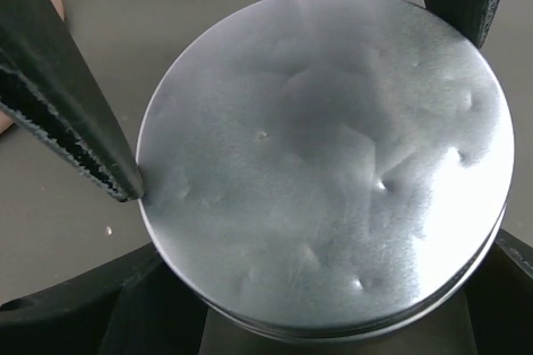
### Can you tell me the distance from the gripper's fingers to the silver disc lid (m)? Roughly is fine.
0.06

